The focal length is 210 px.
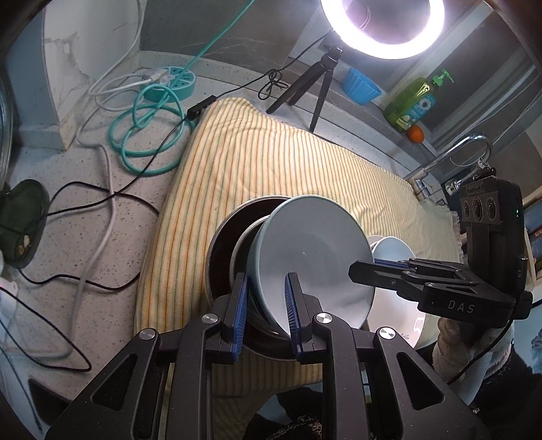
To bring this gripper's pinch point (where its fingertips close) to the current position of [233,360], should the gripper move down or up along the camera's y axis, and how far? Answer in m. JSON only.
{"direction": "down", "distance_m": 0.019}

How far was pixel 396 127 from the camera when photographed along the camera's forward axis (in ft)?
1.70

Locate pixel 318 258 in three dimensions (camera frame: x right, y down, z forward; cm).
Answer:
(4.3, 2.9, 17.2)

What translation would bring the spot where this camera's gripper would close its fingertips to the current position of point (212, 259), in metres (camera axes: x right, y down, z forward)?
(-0.041, -0.009, 0.019)

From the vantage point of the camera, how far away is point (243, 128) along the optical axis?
0.31m

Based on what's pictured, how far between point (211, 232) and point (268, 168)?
0.439ft

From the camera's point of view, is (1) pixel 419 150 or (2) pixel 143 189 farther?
(1) pixel 419 150

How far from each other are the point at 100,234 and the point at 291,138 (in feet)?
1.11

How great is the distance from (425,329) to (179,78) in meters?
0.73

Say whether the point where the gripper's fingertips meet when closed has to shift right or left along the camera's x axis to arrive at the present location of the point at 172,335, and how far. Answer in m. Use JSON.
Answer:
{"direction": "left", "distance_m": 0.039}

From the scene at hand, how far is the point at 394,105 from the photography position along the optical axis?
48.6cm

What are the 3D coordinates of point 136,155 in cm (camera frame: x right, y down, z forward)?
(-19.5, -10.3, 25.3)

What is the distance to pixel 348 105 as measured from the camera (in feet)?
1.54

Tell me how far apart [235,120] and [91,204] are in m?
0.26

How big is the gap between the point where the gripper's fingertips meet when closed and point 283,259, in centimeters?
3.0

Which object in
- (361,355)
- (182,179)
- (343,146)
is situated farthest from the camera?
(343,146)

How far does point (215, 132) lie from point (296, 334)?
29.2 centimetres

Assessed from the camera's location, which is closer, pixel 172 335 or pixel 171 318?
pixel 172 335

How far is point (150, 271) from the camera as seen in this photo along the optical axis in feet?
0.61

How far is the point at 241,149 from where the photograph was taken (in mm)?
295

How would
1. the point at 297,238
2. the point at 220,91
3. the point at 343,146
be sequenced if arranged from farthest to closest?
1. the point at 343,146
2. the point at 220,91
3. the point at 297,238

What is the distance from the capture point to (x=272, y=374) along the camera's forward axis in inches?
7.60

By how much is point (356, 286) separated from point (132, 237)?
25.1cm

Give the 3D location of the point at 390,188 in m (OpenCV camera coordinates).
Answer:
(0.300, -0.089, 0.442)

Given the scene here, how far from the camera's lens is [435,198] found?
2.192ft

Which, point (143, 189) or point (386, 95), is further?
point (386, 95)

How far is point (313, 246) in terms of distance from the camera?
17.1cm
